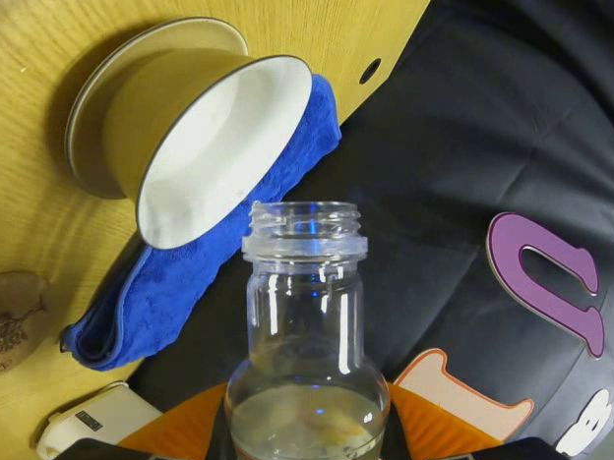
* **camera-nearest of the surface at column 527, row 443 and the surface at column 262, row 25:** surface at column 527, row 443
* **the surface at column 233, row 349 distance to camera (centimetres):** 49.9
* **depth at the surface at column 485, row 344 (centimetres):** 49.9
